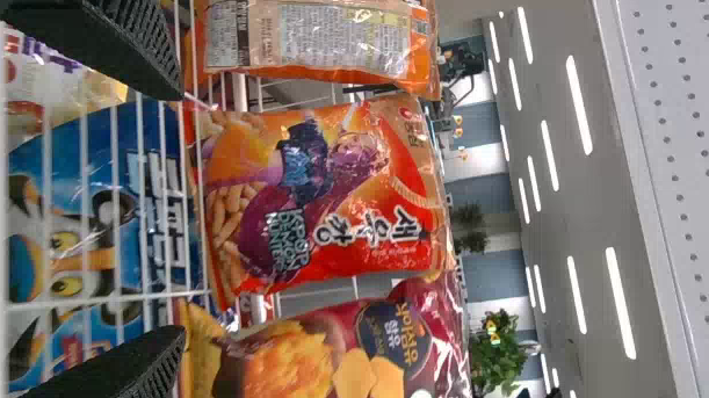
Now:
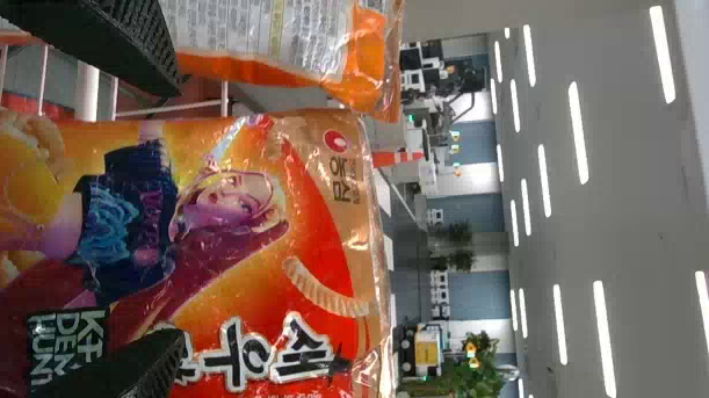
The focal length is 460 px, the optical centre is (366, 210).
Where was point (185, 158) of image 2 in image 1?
[328, 127]
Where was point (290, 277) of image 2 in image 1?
[394, 187]
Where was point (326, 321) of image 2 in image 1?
[415, 210]
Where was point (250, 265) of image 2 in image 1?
[372, 182]
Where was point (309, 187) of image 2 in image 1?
[395, 139]
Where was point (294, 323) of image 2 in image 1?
[399, 210]
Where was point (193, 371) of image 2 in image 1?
[351, 237]
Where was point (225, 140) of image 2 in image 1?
[347, 116]
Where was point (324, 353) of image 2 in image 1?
[415, 227]
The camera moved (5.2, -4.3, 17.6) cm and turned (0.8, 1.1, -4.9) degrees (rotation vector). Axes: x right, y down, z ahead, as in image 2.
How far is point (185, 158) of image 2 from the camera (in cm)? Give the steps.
In image 1: (328, 127)
Lens distortion: small
With the camera's turn undone = (328, 127) rotated by (-0.8, -1.1, 4.9) degrees = (326, 130)
Parallax in x = 326 - 185 = 141 px
Pixels from centre = 326 - 366 = -40 px
Depth = (focal length · move right - pixels from centre · move ahead) / parallax = (460 · 5.2 - (-40) · 17.6) / 141 = (2392 - (-704)) / 141 = 3096 / 141 = 22.0 cm
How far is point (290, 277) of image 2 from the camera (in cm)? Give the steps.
In image 1: (394, 187)
Lens distortion: small
With the camera's turn undone = (394, 187) rotated by (-0.8, -1.1, 4.9) degrees = (387, 196)
Parallax in x = 387 - 290 = 97 px
Pixels from centre = 387 - 366 = 21 px
Depth = (focal length · move right - pixels from centre · move ahead) / parallax = (460 · 5.2 - 21 · 17.6) / 97 = (2392 - 369.6) / 97 = 2022.4 / 97 = 20.8 cm
